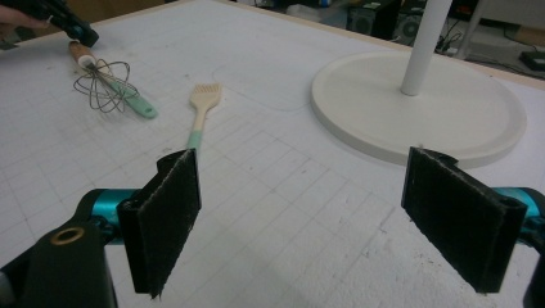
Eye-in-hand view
Give an estimate of the distance between pixel (x=265, y=177) and pixel (x=354, y=226). I need it in cm. A rough figure will do. Just the number.
Answer: 8
What depth does the camera see pixel (x=354, y=226) at, in cm? A rough figure will do. Just the number.
Answer: 19
Judging from the image, how far is pixel (x=455, y=73) from pixel (x=54, y=114), in cm? A rough figure will do. Just the number.
Answer: 46
Can you tell me which is farther away, pixel (x=54, y=114) or pixel (x=265, y=177)?
Answer: pixel (x=54, y=114)
Find the difference in distance from the camera, pixel (x=455, y=73) versus pixel (x=489, y=191). I need it in cm. A rough figure will do. Just the number.
Answer: 25
How far off is pixel (x=381, y=262) from whoever took this picture, in cm? A rough figure will do. Just the number.
Answer: 17
Let me know the depth of pixel (x=233, y=248). I need it in cm. A rough figure will do. Just the number.
Answer: 18
Using depth, how far is pixel (x=489, y=191) from pixel (x=233, y=248), in cm? A rough figure will do. Just the number.
Answer: 15
